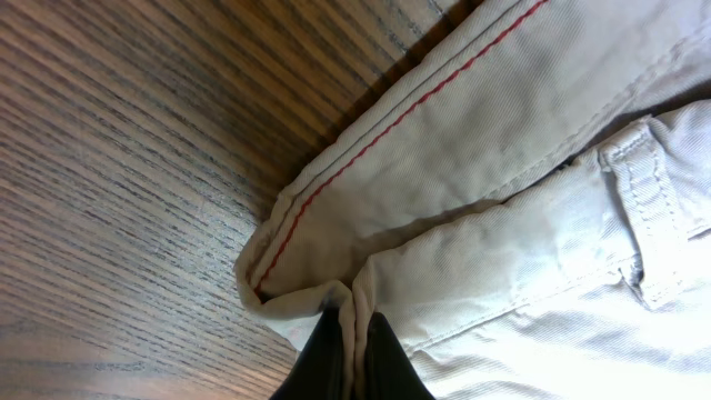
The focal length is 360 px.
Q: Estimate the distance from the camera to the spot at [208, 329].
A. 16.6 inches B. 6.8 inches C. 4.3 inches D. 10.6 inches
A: C
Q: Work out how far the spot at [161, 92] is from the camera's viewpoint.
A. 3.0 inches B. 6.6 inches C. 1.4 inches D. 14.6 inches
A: A
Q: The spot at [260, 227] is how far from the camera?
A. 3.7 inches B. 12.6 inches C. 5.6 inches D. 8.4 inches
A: A
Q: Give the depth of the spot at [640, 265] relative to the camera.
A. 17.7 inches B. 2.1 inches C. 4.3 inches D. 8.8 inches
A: C
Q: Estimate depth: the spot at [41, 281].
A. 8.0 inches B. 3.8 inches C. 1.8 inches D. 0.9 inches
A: B
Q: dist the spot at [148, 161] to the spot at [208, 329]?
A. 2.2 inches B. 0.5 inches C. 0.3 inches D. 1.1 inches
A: A
